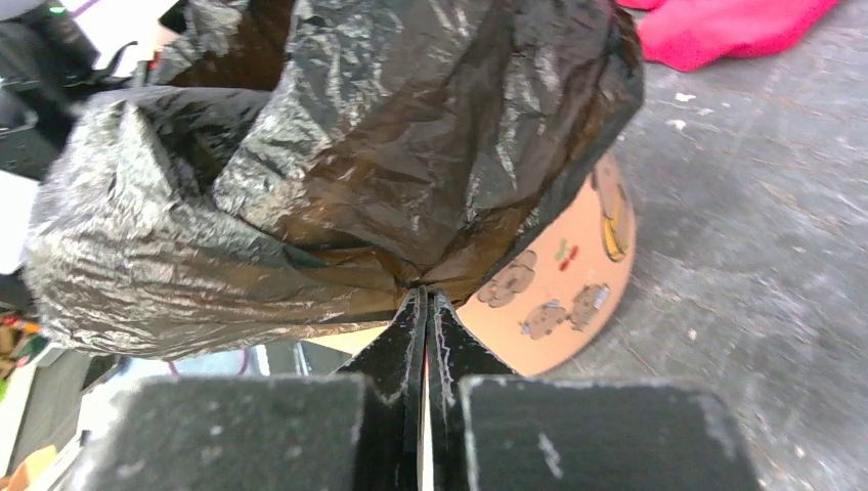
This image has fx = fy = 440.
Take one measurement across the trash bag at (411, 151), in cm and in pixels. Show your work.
Physical size ~ 19.0 cm
Endpoints: (36, 210), (629, 118)
Size in pixels = sqrt((629 - 36)**2 + (210 - 118)**2) = 600 px
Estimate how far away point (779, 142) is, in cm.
28.0
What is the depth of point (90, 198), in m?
0.128
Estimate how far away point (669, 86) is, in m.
0.344
